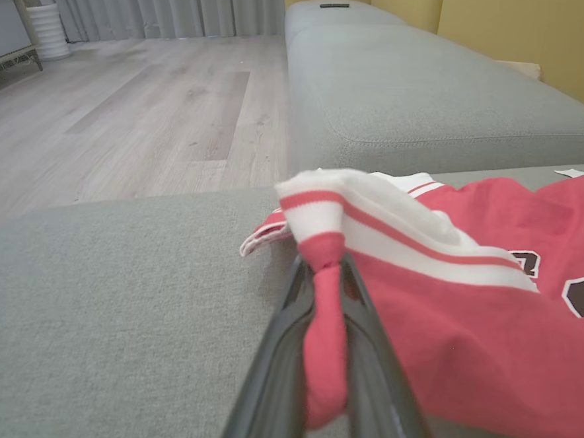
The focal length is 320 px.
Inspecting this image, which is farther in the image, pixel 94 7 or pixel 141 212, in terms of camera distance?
pixel 94 7

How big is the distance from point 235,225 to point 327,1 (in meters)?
2.20

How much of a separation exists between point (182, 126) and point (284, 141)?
0.48 m

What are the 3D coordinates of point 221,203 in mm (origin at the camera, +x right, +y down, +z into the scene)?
(-67, -15, 318)

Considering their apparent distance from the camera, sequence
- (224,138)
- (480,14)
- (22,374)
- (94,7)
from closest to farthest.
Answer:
(22,374) → (480,14) → (224,138) → (94,7)

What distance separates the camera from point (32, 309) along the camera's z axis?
0.734 feet

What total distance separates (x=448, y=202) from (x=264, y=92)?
1.70 meters

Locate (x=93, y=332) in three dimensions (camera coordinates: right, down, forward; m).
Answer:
(-0.120, 0.069, 0.201)

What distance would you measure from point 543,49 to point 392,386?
1029mm

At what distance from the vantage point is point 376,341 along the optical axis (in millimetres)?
68

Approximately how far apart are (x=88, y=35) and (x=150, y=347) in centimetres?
405.0

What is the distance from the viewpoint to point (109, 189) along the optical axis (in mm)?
1067

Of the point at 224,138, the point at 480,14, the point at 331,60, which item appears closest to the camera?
the point at 331,60

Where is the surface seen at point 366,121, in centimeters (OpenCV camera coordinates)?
(12.3, -16.2, 53.0)

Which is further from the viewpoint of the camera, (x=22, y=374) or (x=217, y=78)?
(x=217, y=78)

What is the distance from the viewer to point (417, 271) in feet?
0.38

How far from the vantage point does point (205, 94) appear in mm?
1798

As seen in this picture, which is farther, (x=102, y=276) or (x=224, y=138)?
(x=224, y=138)

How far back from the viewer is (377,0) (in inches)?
83.71

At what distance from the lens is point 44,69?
2425 mm

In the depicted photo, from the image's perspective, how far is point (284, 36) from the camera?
10.328 ft

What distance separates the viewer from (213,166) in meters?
1.15

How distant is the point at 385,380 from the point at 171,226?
0.26m
